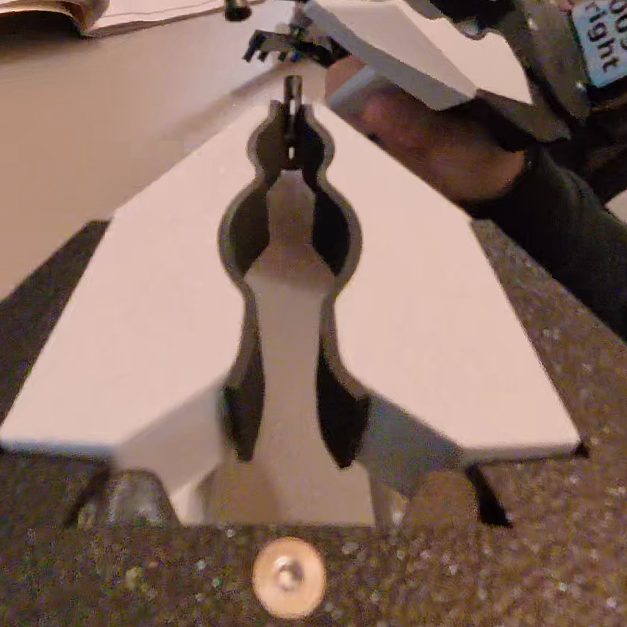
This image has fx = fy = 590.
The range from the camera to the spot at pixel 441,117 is 9.1 in.
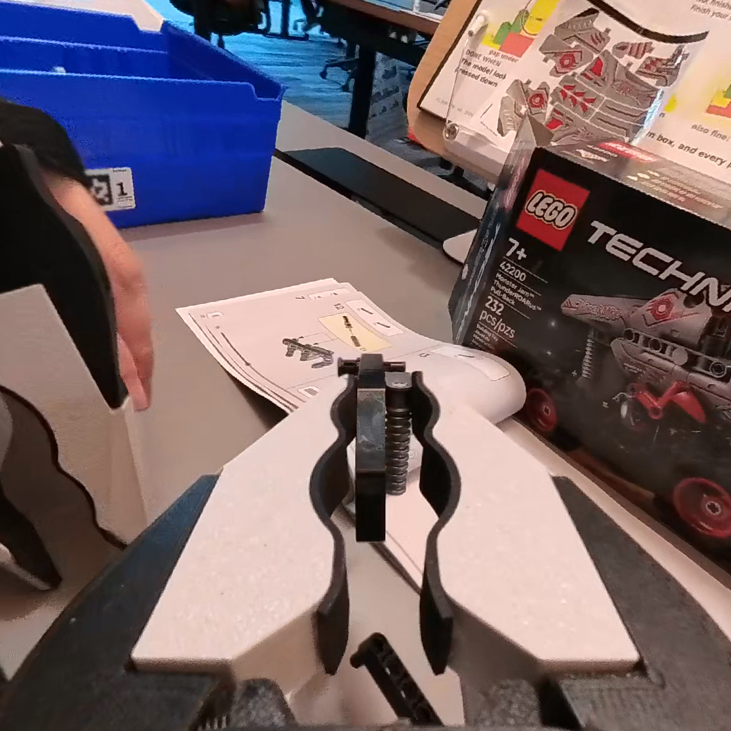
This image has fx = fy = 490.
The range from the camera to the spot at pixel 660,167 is 10.5 in.
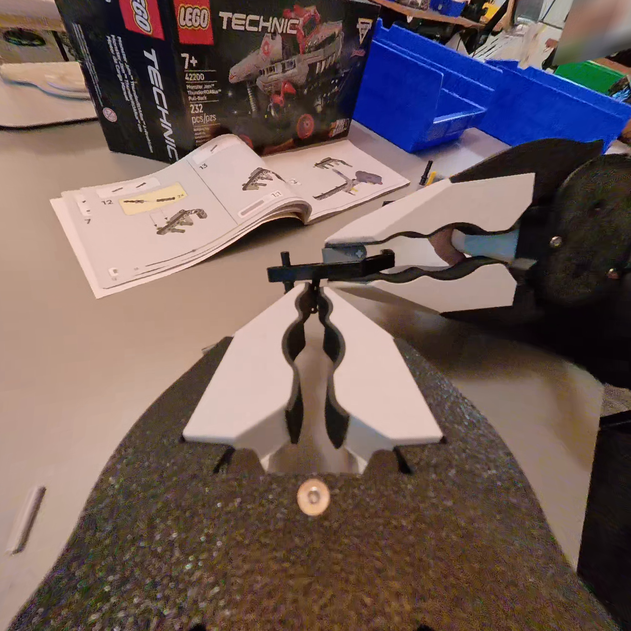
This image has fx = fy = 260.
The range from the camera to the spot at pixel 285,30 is 10.3 in.
